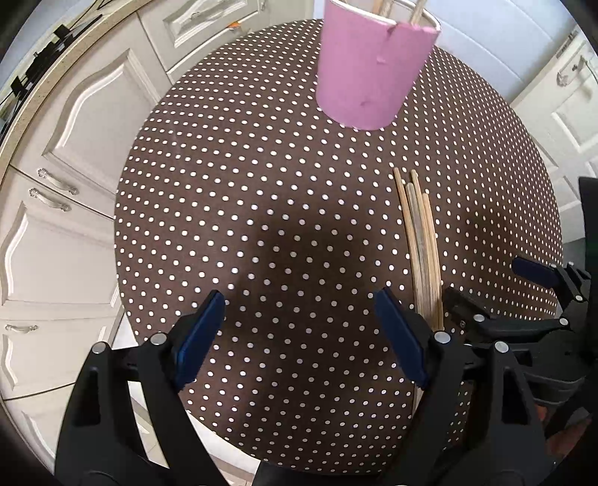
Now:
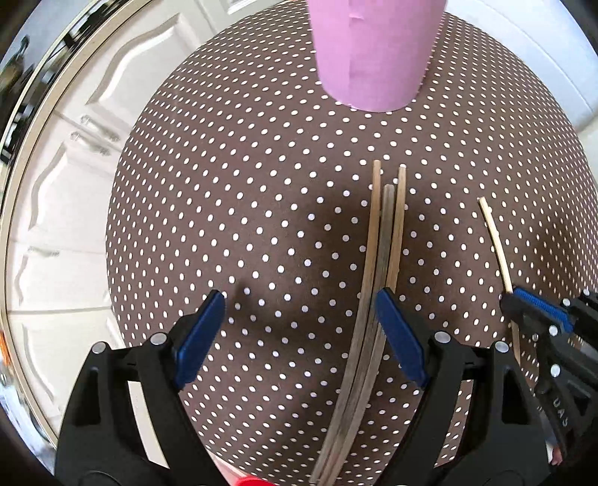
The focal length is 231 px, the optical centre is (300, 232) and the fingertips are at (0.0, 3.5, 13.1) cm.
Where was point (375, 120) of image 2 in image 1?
[373, 137]
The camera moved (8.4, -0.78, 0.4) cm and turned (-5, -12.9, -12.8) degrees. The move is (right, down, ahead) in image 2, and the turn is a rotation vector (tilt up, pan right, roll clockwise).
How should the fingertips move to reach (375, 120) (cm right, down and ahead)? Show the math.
Same point in image 1: (373, 137)
Lens distortion: too large to triangulate
Depth by eye ≈ 14.5 cm
Right of the camera ≈ 5.3 cm
Down from the camera ≈ -7.9 cm
Offset = (right, down, depth) - fingertips = (5.3, -7.9, 14.5) - (0.0, 3.5, 13.1) = (5.3, -11.4, 1.4) cm
Between the fingers? no
